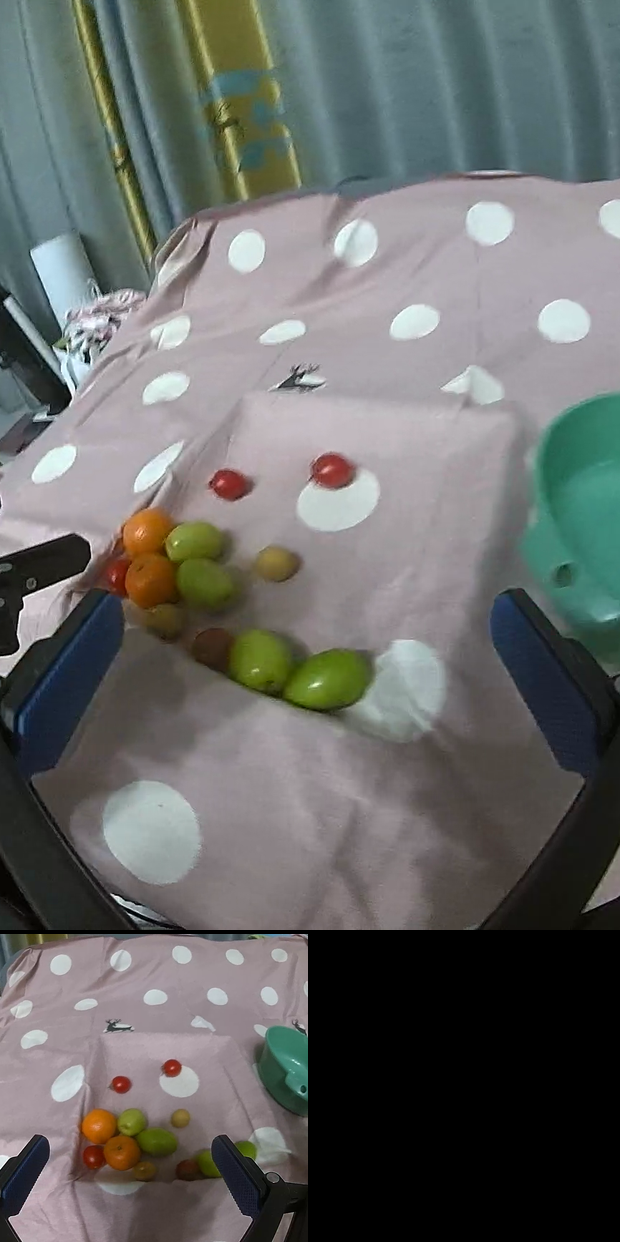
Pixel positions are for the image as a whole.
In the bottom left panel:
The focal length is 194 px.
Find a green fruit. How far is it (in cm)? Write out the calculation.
Pixel: (131, 1122)
Edges: (119, 1131), (143, 1113)
Apparent size = √((143 − 119)² + (1131 − 1113)²) = 30 px
Physical size ≈ 3.9 cm
Depth = focal length × physical size ÷ apparent size = 194 × 3.9 ÷ 30 = 25.2 cm
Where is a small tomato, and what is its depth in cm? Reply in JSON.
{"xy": [94, 1156], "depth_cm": 21.3}
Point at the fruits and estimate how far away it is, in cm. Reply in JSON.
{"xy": [130, 1138], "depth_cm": 22.3}
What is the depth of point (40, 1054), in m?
0.370
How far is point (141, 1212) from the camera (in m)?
0.164
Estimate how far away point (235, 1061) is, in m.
0.320
